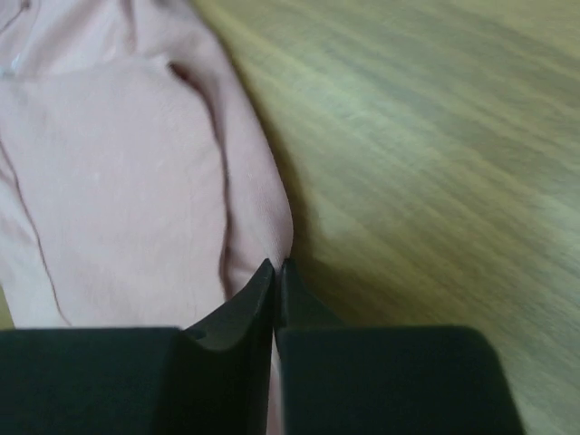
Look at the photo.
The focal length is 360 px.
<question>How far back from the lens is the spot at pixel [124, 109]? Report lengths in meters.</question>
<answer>0.179 meters</answer>
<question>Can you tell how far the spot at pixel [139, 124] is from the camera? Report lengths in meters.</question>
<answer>0.176 meters</answer>
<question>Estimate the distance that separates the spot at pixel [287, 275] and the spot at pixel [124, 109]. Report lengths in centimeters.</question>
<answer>12.6 centimeters</answer>
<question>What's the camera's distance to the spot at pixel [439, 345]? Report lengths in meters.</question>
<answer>0.033 meters</answer>
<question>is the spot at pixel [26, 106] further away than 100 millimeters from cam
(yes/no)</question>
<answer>yes</answer>
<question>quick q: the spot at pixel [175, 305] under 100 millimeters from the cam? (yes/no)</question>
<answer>no</answer>
